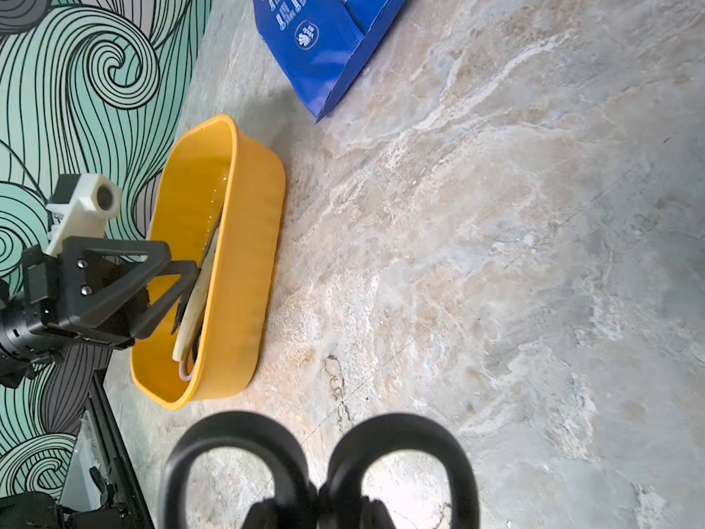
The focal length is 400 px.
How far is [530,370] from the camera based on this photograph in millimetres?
203

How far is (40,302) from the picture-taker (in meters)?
0.269

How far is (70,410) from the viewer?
0.645 metres

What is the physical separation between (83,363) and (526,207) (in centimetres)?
72.5

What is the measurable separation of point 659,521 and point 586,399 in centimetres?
4.7

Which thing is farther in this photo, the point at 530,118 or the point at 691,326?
the point at 530,118

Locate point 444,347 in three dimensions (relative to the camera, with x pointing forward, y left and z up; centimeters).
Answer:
(23.3, -5.1, -4.5)

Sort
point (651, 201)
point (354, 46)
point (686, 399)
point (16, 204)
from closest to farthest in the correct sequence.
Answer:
1. point (686, 399)
2. point (651, 201)
3. point (354, 46)
4. point (16, 204)

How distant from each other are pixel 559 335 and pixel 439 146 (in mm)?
126

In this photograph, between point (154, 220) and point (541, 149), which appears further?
point (154, 220)

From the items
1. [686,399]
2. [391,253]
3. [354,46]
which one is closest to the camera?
[686,399]

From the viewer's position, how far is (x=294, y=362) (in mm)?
309

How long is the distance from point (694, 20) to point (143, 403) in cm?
57.4

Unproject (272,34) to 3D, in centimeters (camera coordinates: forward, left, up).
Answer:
(35.4, 7.1, 18.4)

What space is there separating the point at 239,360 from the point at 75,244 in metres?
0.155

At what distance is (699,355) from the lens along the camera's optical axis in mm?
167

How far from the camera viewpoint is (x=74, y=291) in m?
0.277

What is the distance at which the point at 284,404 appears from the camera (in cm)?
30.8

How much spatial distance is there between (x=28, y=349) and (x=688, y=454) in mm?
406

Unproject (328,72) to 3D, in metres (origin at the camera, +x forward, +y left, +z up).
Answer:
(0.326, 0.021, 0.140)

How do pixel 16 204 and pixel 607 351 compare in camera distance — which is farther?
pixel 16 204

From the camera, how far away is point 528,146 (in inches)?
8.90

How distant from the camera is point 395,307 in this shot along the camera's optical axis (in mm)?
260
